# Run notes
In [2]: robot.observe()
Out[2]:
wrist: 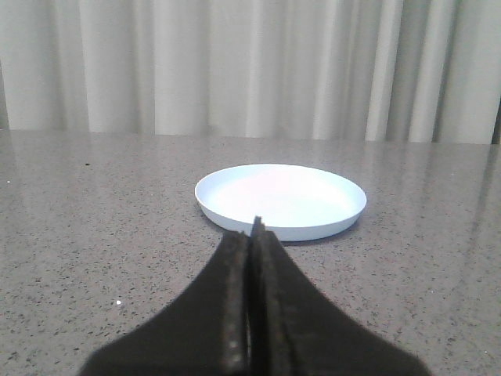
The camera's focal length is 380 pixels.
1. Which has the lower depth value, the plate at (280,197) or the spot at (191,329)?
The spot at (191,329)
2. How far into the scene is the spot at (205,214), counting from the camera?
About 38.5 cm
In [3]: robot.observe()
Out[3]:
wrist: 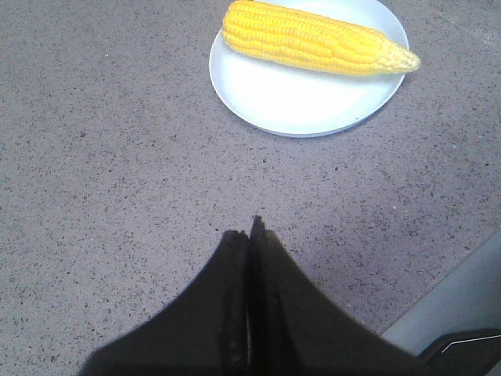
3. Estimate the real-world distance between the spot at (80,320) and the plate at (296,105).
About 25.0 cm
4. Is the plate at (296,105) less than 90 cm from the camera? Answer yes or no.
Yes
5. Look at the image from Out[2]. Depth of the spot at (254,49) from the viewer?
About 70.2 cm
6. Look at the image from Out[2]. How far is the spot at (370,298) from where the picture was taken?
About 27.6 cm
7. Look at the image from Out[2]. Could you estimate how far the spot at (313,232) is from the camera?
About 34.6 cm
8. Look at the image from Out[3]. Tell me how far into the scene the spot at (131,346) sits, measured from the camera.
About 6.0 cm
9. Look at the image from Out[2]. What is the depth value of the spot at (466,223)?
About 40.0 cm
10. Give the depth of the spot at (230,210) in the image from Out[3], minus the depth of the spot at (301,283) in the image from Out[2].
22.9 cm
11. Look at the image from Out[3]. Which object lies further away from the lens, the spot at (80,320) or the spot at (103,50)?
The spot at (103,50)
